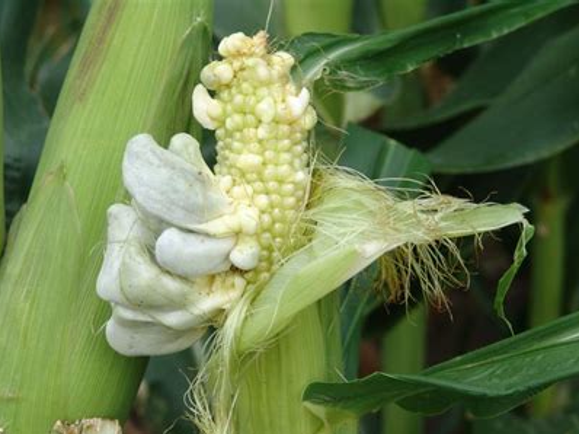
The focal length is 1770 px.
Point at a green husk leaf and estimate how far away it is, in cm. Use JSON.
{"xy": [365, 242], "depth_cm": 83.6}
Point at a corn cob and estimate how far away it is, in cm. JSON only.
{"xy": [258, 143], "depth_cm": 82.6}
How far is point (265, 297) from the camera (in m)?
0.842
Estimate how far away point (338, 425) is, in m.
0.887
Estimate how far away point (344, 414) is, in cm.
87.3
